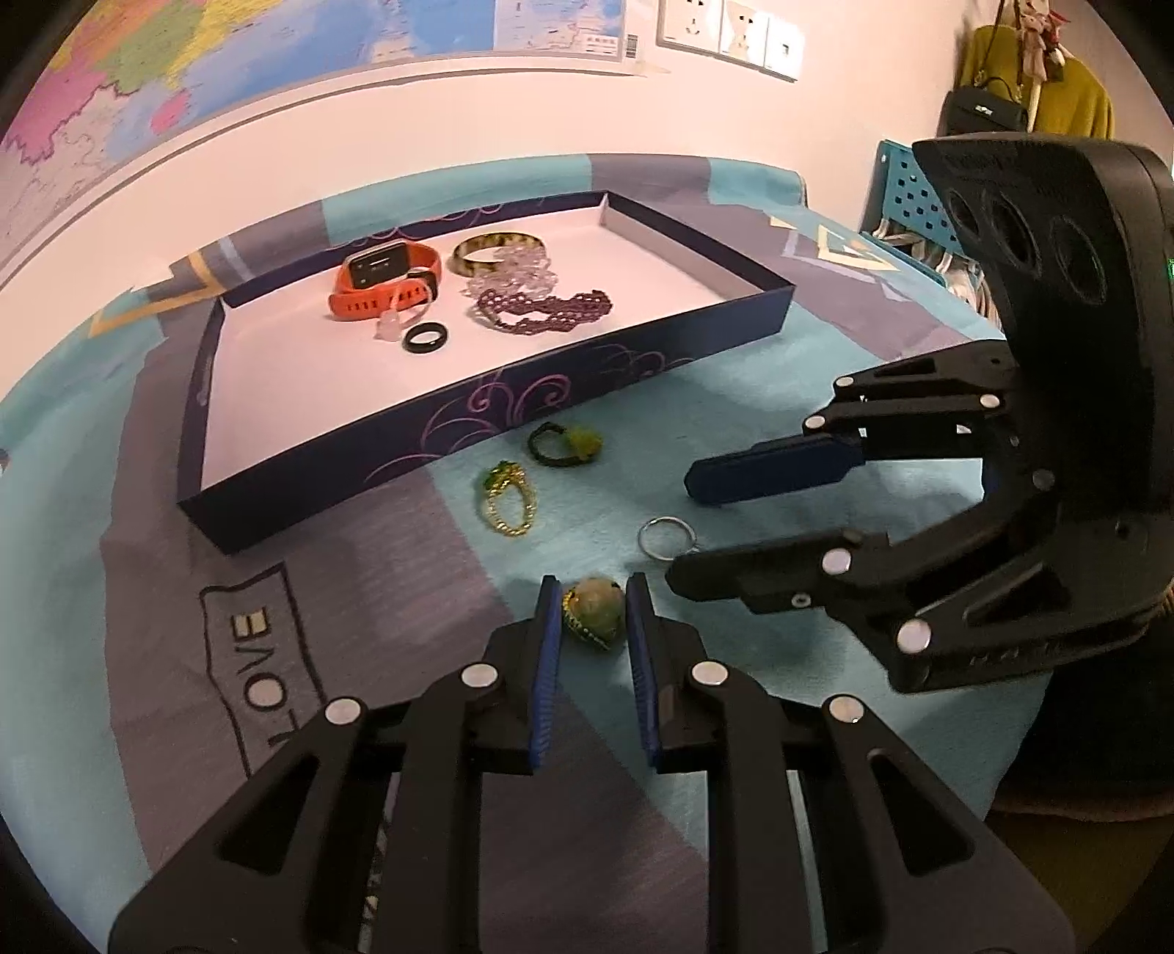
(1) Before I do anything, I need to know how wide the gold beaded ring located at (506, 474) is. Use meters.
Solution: That'd be about 0.018 metres.
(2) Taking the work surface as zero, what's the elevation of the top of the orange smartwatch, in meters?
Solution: It reaches 0.019 metres.
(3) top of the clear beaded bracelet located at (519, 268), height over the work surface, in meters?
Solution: It reaches 0.016 metres.
